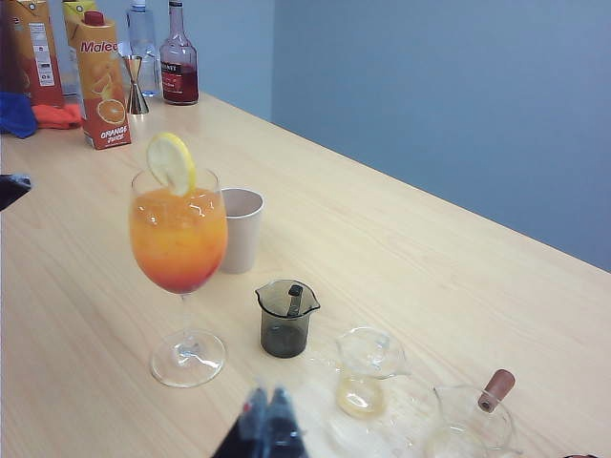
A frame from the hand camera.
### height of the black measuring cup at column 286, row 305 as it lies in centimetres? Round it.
It's 6cm tall.

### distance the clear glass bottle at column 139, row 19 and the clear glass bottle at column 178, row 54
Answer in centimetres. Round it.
approx 14cm

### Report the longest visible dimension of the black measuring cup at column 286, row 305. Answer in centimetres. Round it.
close to 8cm

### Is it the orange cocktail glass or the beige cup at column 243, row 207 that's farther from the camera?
the beige cup

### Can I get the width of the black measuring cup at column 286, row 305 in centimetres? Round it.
About 5cm, judging by the image.

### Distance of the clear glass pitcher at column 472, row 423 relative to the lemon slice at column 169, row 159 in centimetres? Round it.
Around 36cm.

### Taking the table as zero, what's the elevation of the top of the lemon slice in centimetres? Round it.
Its top is 22cm up.

